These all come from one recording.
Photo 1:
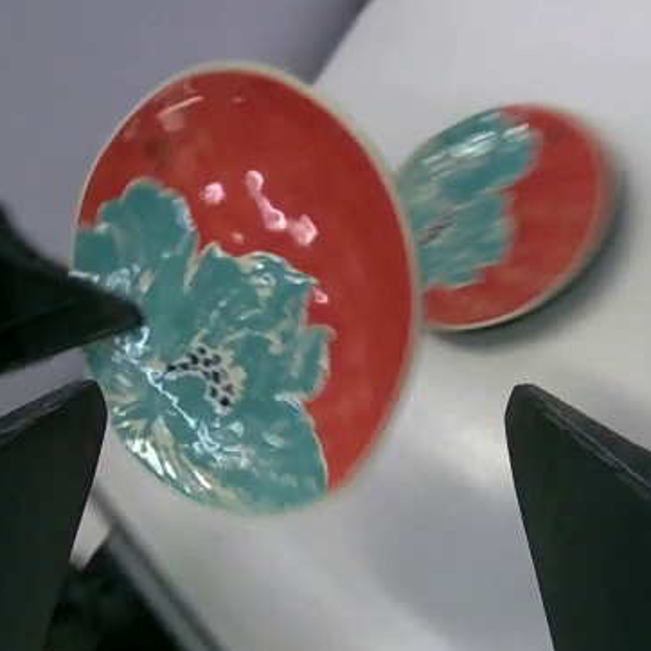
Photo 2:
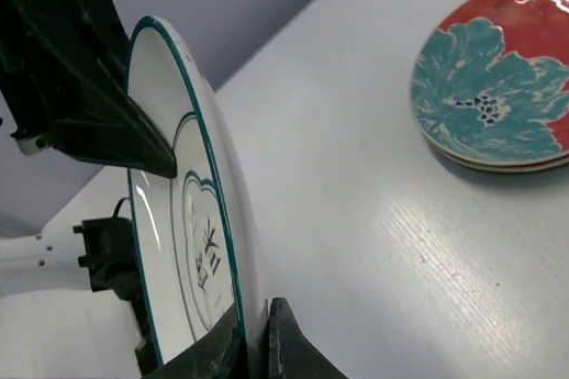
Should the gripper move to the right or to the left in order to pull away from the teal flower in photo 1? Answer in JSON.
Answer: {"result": "right"}
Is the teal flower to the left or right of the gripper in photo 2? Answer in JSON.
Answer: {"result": "right"}
